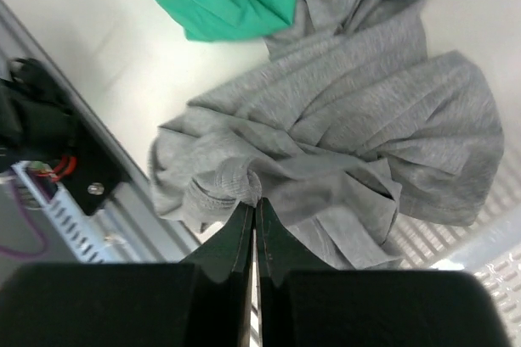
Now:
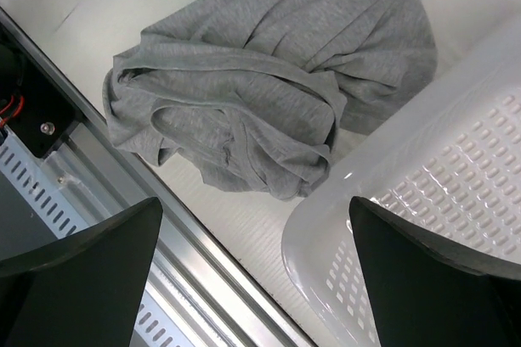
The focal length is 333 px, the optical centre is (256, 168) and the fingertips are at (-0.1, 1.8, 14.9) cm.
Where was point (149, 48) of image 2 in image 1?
[194, 122]
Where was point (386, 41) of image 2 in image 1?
[445, 124]
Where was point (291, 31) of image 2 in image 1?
[342, 116]
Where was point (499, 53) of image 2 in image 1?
out of view
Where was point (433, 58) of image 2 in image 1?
[499, 144]
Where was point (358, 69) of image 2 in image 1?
[413, 156]
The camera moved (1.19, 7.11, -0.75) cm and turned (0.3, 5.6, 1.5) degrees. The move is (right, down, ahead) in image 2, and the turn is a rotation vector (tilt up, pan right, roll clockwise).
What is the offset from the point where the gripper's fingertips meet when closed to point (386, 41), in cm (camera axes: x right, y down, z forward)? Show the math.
Match in image 1: (445, 124)
Lens distortion: small
With the camera's turn undone = (445, 124) rotated by (-0.3, -5.6, -1.5) degrees = (403, 124)
Disparity in y = 124 − 41 = 83 px
Pixels from centre = 124 − 168 = -44 px
Depth = (focal length × move down − pixels from centre × move ahead) / disparity = (333 × 7.11 − (-44) × (-0.75)) / 83 = (2367.63 − 33) / 83 = 2334.63 / 83 = 28.1 cm
Right of the camera = (x − centre x) × depth / focal length = (386 − 256) × 28.1 / 333 = 11.0 cm
Down from the camera = (y − centre y) × depth / focal length = (41 − 168) × 28.1 / 333 = -10.7 cm
Offset = (right, down, depth) − fingertips = (11.0, -10.7, 28.1) − (-0.1, 1.8, 14.9) = (11.1, -12.5, 13.2) cm
Would closing now pinch that exact spot? no
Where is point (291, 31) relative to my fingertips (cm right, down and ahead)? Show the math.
Match in image 1: (342, 116)
Lens distortion: small
With the camera's turn undone = (342, 116) rotated by (-0.3, -5.6, -1.5) degrees = (307, 117)
Disparity in y = 117 − 31 = 86 px
Pixels from centre = 117 − 168 = -51 px
Depth = (focal length × move down − pixels from centre × move ahead) / disparity = (333 × 7.11 − (-51) × (-0.75)) / 86 = (2367.63 − 38.25) / 86 = 2329.38 / 86 = 27.1 cm
Right of the camera = (x − centre x) × depth / focal length = (291 − 256) × 27.1 / 333 = 2.8 cm
Down from the camera = (y − centre y) × depth / focal length = (31 − 168) × 27.1 / 333 = -11.1 cm
Offset = (right, down, depth) − fingertips = (2.8, -11.1, 27.1) − (-0.1, 1.8, 14.9) = (2.9, -12.9, 12.2) cm
Would closing now pinch that exact spot? no
